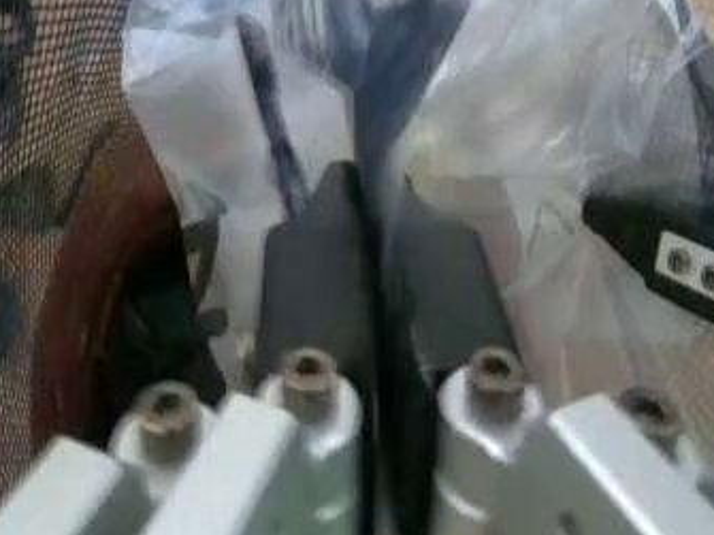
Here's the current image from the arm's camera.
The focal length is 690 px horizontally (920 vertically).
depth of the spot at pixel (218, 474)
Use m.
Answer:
0.07 metres
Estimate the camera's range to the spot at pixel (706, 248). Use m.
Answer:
0.21 metres
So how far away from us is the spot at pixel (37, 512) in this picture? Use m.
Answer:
0.07 metres
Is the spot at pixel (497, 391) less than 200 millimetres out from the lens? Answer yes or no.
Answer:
yes
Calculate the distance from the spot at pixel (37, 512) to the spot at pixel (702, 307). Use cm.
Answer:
19 centimetres
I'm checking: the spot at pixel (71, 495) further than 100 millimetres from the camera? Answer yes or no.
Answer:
no
